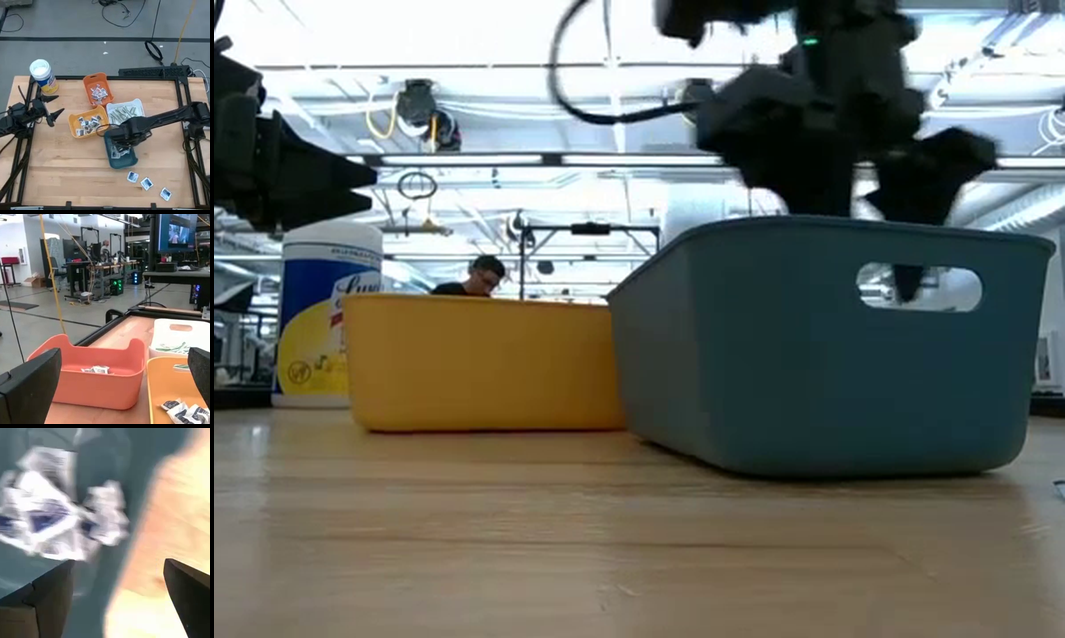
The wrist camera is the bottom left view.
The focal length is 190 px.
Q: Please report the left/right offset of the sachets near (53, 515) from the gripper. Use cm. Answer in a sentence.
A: The left-right offset of the sachets near (53, 515) with respect to the end effector is 5.0 centimeters left.
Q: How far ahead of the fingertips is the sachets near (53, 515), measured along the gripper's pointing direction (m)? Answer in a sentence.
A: Along where the gripper points, the separation between its tips and the sachets near (53, 515) is 0.054 meters.
